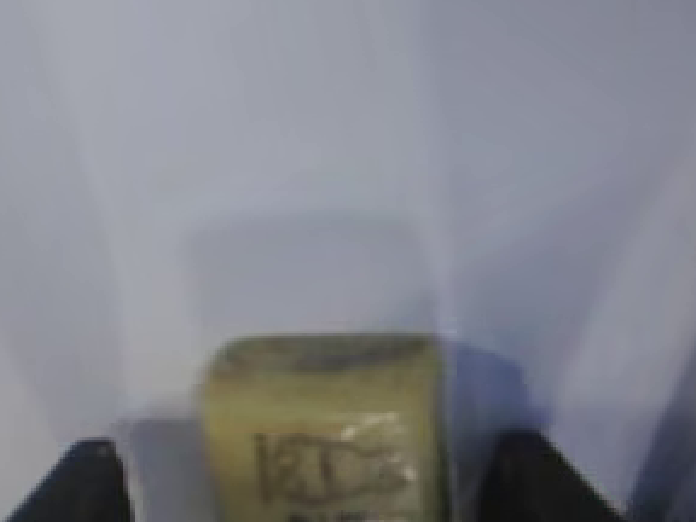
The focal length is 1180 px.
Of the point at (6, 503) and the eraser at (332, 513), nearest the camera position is the eraser at (332, 513).
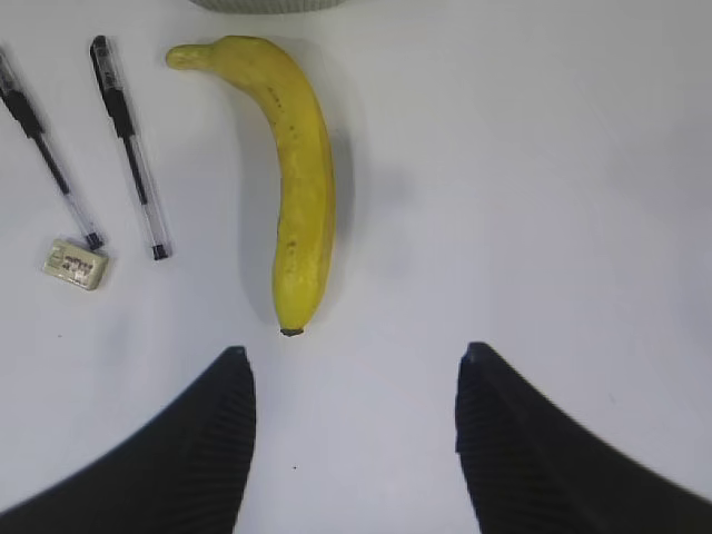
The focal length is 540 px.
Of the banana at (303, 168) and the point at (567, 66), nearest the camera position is the banana at (303, 168).
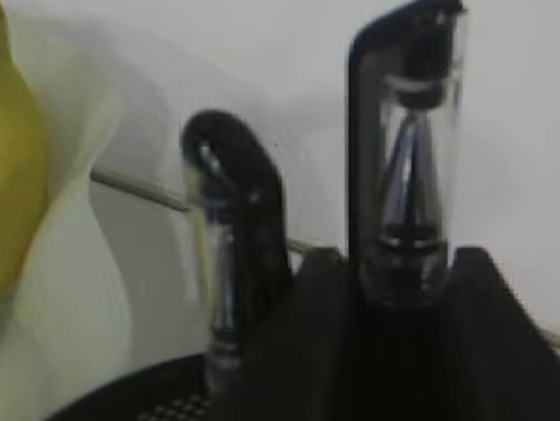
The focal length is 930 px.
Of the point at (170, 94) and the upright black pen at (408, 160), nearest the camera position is the upright black pen at (408, 160).
